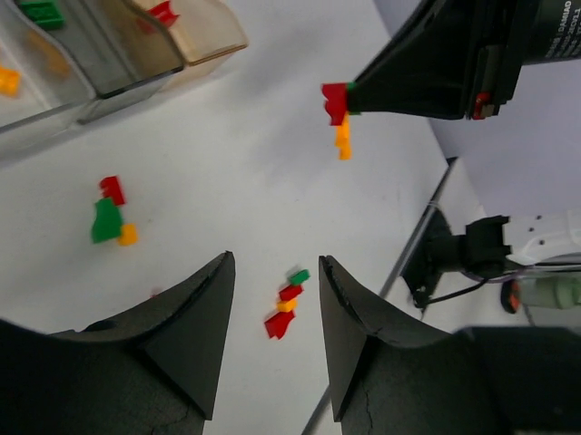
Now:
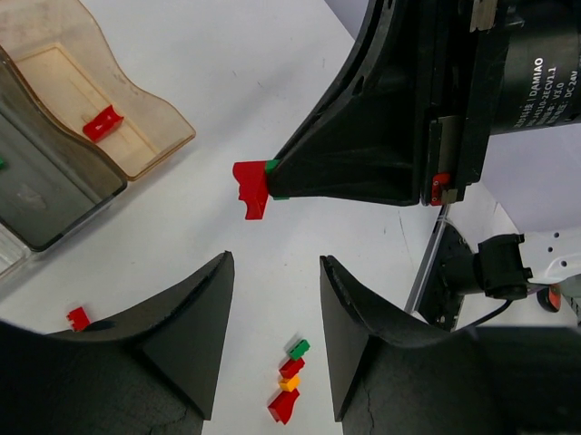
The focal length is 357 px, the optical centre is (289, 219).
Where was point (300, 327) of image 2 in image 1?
[301, 259]
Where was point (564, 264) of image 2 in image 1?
[542, 242]
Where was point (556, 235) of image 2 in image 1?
[539, 217]
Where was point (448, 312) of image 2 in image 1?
[429, 283]
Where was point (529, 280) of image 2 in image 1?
[508, 257]
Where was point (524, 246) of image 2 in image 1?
[507, 226]
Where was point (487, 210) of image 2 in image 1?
[470, 208]
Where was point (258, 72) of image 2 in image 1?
[297, 20]
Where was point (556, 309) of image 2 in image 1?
[514, 311]
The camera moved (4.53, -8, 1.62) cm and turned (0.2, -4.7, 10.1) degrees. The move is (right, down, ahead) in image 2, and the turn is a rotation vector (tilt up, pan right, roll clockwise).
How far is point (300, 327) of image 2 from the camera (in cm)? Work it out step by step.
Same point in image 1: (301, 259)
Lens distortion: small
With the camera's turn undone = (301, 259) rotated by (-0.2, 4.7, -10.1) degrees = (337, 255)
Parallax in y = 255 - 327 = -72 px
Pixels from centre = 255 - 219 = 36 px
Depth = (focal length * move down - pixels from centre * move ahead) / parallax = (357 * (-8) - 36 * 1.62) / (-72) = (-2856 - 58.32) / (-72) = -2914.32 / (-72) = 40.5 cm
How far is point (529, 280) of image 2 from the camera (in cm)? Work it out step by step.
Same point in image 1: (508, 257)
Lens distortion: small
With the camera's turn undone = (508, 257) rotated by (-0.2, 4.7, -10.1) degrees = (554, 217)
Parallax in y = 217 - 280 = -63 px
Pixels from centre = 217 - 219 = -2 px
Depth = (focal length * move down - pixels from centre * move ahead) / parallax = (357 * (-8) - (-2) * 1.62) / (-63) = (-2856 - (-3.24)) / (-63) = -2852.76 / (-63) = 45.3 cm
